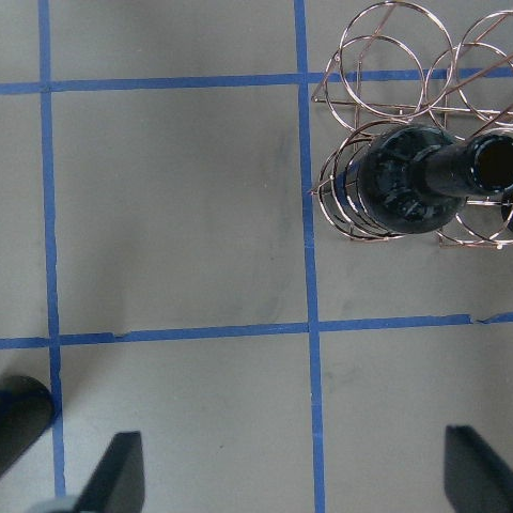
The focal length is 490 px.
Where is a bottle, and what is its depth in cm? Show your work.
Position in the image: (416, 176)
Edge pixels: (402, 126), (452, 216)
Size in pixels = √((452 − 402)² + (216 − 126)²) = 103 px
Physical size ≈ 6.5 cm
Depth = focal length × physical size ÷ size in pixels = 490 × 6.5 ÷ 103 = 30.9 cm
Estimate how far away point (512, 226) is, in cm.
46.5
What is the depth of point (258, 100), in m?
0.471
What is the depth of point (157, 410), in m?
0.467
